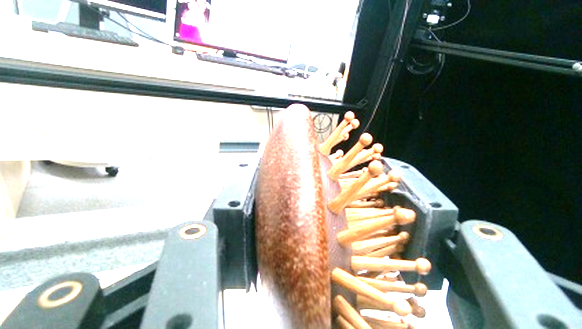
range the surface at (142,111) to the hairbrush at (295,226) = 126 centimetres.
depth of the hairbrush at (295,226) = 7 centimetres.
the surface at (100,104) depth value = 108 centimetres.
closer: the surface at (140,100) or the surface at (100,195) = The surface at (140,100).
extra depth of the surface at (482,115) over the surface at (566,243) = 18 centimetres.
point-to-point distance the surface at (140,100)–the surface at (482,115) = 129 centimetres.
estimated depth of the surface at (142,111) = 116 centimetres.
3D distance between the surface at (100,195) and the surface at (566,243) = 187 centimetres.
